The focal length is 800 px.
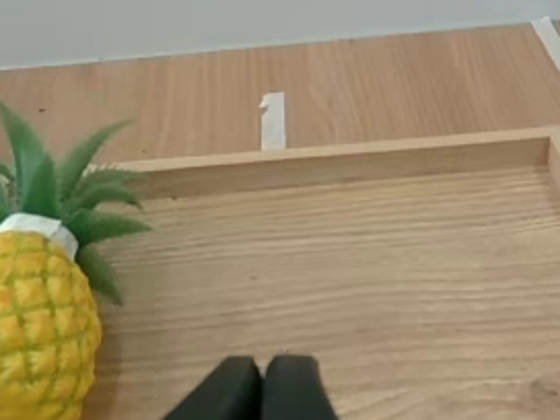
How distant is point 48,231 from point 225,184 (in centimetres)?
9.9

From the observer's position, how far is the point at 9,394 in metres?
0.227

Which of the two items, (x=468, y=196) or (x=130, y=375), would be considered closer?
(x=130, y=375)

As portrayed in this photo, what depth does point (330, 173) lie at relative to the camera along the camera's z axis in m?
0.348

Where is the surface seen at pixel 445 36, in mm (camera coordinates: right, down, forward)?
(100, -105, 471)

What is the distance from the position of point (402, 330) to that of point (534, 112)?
0.558ft

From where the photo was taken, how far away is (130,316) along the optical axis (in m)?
0.303

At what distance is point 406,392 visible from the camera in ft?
0.848

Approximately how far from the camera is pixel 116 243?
1.104 feet

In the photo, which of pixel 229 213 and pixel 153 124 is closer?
pixel 229 213

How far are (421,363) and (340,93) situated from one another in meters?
0.200

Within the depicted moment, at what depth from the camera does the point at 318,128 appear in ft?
1.326

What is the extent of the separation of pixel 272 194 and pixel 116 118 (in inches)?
4.94

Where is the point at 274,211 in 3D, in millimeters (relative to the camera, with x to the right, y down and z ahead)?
(-2, 0, 341)

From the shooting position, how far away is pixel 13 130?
0.985ft

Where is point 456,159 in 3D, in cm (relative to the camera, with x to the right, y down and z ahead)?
(7.7, -2.2, 34.2)

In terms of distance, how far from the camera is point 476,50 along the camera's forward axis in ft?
1.484

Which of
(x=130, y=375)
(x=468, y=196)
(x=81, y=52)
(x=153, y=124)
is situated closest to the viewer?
(x=130, y=375)

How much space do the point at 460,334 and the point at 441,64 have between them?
212 millimetres

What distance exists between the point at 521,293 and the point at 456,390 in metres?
0.051

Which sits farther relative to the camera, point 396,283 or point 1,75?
point 1,75

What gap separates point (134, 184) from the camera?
1.162 ft

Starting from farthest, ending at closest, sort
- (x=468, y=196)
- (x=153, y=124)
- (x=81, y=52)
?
(x=81, y=52)
(x=153, y=124)
(x=468, y=196)
